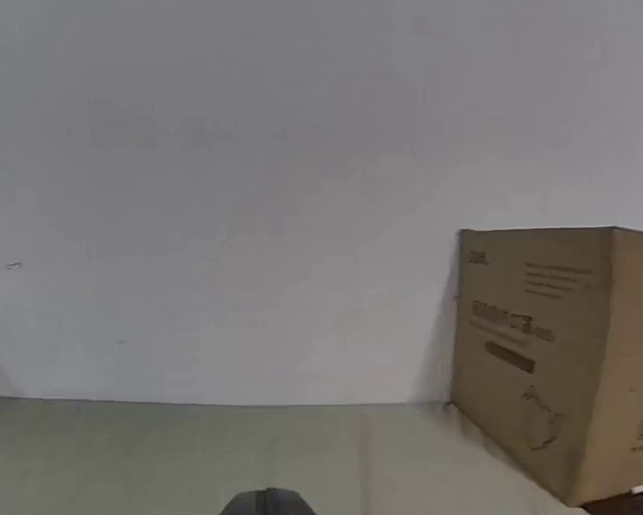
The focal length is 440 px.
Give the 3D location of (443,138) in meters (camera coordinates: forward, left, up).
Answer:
(1.193, -0.346, 0.337)

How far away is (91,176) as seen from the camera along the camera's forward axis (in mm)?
1051

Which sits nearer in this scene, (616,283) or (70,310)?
(616,283)

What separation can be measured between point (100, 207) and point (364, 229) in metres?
0.700

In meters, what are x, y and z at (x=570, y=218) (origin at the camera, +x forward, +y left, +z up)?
(1.240, -0.773, 0.140)

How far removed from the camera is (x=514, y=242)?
0.938 m

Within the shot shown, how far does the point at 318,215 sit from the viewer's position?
1.150 meters

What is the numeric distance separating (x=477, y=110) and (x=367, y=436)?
93.7 centimetres

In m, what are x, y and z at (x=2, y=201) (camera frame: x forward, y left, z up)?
(1.008, 0.878, 0.185)

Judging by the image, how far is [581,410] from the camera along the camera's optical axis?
664 millimetres

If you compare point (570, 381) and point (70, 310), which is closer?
point (570, 381)

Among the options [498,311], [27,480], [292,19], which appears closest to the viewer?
[27,480]

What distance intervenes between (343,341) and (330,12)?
3.005ft

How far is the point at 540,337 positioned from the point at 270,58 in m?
0.941

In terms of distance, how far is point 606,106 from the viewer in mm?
1252

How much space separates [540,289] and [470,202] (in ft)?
1.428

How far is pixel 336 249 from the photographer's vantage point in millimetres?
1160

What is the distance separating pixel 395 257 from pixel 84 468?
2.984 ft

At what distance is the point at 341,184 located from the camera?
45.54 inches

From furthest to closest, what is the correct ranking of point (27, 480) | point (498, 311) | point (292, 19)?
point (292, 19), point (498, 311), point (27, 480)

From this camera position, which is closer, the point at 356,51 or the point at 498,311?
the point at 498,311

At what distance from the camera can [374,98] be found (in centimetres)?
116.1

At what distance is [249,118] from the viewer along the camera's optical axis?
1113 millimetres
